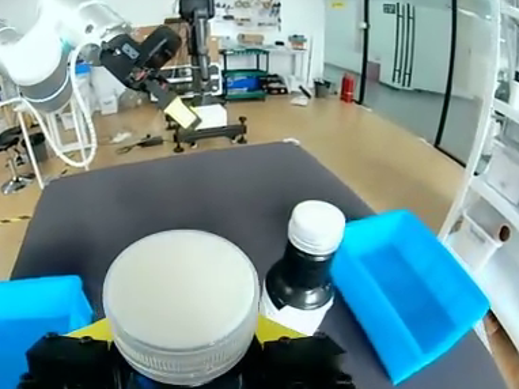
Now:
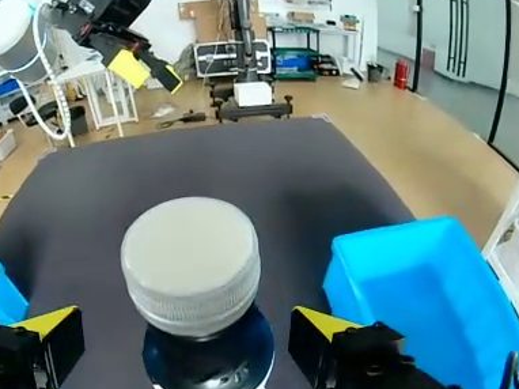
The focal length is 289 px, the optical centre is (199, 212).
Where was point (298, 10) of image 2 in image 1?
[248, 32]
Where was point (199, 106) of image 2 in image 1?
[155, 130]
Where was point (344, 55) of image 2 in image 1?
[292, 73]
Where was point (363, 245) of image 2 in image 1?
[349, 235]
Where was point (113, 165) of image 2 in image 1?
[125, 190]
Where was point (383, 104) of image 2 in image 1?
[332, 118]
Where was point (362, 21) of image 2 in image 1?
[309, 40]
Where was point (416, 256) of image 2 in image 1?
[382, 241]
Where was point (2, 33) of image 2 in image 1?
[34, 65]
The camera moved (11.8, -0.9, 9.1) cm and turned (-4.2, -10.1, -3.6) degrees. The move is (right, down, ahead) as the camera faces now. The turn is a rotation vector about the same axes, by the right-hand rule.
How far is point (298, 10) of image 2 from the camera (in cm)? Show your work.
Same point in image 1: (248, 32)
Lens distortion: too large to triangulate
Estimated depth ~ 332.6 cm
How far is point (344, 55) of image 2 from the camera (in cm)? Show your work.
Same point in image 1: (292, 73)
Lens distortion: too large to triangulate
Estimated depth ~ 364.2 cm
